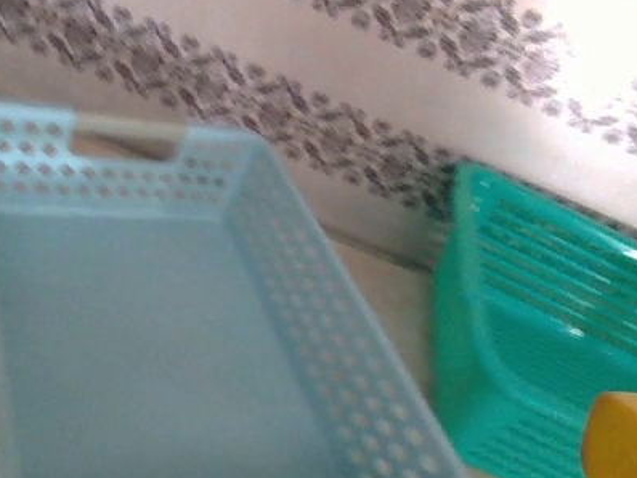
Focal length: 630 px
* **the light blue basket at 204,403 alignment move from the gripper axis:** Left by 37 mm / down by 202 mm.
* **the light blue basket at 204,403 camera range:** 370 mm.
